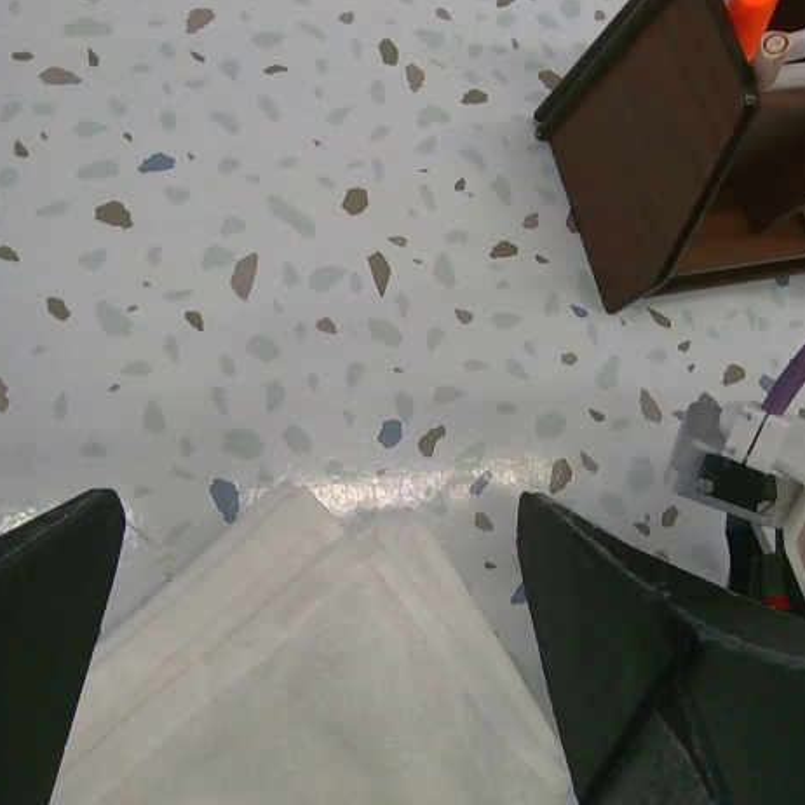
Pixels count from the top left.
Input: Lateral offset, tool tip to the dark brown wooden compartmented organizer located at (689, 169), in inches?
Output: 6.7 right
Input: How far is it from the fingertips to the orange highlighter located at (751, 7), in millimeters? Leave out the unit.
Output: 296
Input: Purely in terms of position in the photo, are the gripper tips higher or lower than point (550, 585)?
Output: higher
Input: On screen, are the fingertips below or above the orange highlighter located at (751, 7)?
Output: below
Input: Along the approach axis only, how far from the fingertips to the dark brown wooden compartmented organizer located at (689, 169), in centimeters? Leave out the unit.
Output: 21.3
